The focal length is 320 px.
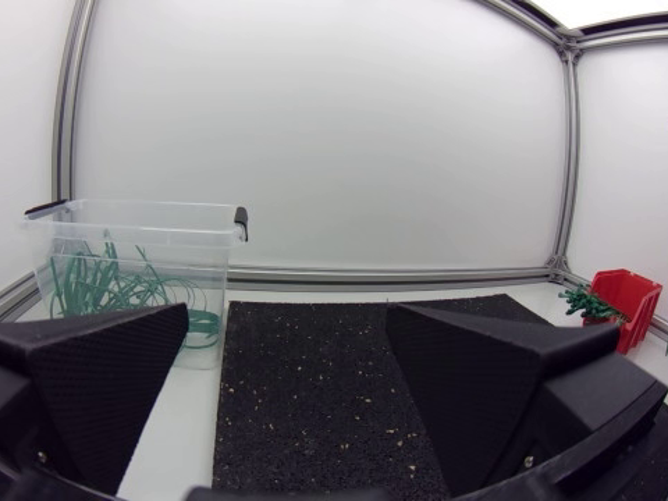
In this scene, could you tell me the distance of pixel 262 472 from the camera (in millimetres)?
204

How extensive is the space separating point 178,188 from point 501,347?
61.0 cm

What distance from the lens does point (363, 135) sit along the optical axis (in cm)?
61.4

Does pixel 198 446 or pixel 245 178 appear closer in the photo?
pixel 198 446

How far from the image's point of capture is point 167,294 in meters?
0.292

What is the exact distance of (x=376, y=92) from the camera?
0.595 metres

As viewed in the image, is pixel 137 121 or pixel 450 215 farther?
pixel 450 215

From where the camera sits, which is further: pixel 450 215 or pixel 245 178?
pixel 450 215

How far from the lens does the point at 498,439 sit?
51 mm

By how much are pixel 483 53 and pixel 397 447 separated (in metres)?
0.842

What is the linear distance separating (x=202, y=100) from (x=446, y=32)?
585 millimetres

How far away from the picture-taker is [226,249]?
0.287m

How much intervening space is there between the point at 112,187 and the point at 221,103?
281 millimetres

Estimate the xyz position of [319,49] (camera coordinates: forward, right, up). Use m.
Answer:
(0.540, -0.017, 0.400)

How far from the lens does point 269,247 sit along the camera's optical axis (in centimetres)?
62.9

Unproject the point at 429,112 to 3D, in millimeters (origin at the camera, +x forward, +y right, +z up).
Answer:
(636, 222, 301)

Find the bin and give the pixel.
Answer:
(139, 224)

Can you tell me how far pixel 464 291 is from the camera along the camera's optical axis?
0.715m
